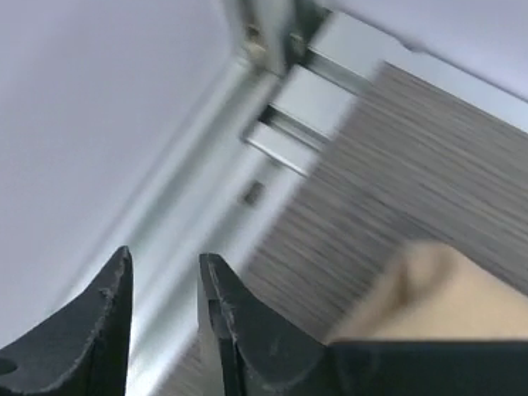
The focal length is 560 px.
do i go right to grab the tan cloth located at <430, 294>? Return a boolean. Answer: True
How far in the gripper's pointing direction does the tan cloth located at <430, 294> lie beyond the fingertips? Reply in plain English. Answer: The forward offset of the tan cloth located at <430, 294> from the gripper's fingertips along the approach axis is 1.0 centimeters.
